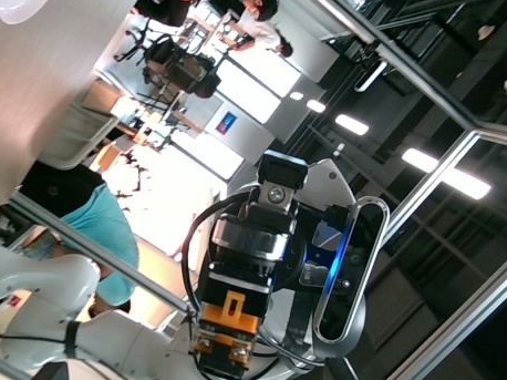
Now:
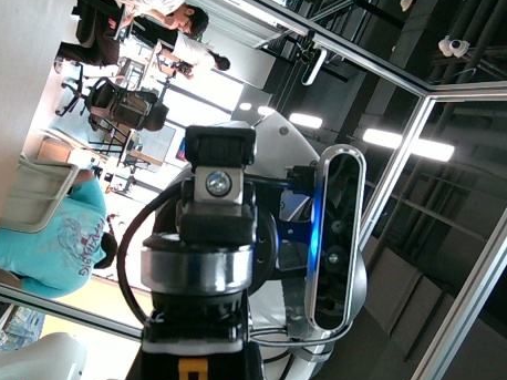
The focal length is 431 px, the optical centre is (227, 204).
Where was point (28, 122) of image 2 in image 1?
[92, 62]
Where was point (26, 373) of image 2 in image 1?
[43, 283]
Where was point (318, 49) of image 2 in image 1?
[379, 59]
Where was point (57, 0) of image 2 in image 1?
out of view
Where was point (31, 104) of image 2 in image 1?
[100, 46]
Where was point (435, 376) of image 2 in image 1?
out of view
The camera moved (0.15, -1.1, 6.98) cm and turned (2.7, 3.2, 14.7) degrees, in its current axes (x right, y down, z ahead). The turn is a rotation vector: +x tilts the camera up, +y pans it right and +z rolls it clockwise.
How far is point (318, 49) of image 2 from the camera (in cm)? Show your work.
In image 1: (379, 59)
Lens distortion: small
Without the rotation = (379, 59) rotated by (-2.7, -3.2, -14.7) degrees = (313, 54)
Shift in x = 313 - 318 = -5 px, too small to triangulate
Depth by eye ≈ 121.8 cm
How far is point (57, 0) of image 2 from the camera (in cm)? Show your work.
In image 1: out of view, so can't triangulate
Depth by eye ≈ 105.8 cm
